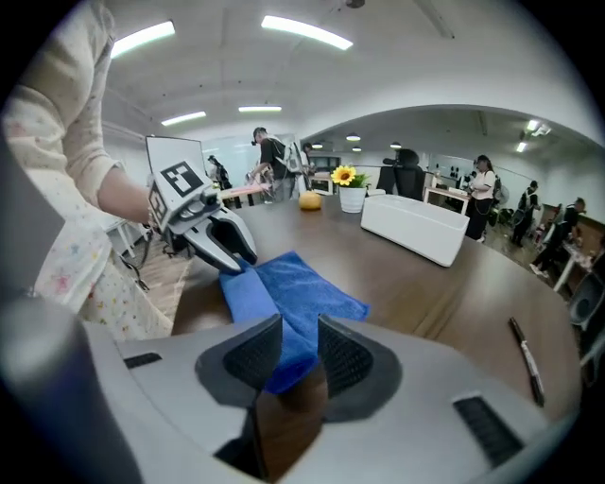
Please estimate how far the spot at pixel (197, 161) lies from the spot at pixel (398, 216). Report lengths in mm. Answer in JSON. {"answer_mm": 2994}
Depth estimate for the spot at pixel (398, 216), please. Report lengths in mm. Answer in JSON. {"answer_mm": 295}
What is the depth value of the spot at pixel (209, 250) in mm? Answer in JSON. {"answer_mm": 185}
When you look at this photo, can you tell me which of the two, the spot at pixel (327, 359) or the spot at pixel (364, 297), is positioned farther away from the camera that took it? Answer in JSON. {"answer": "spot at pixel (364, 297)"}
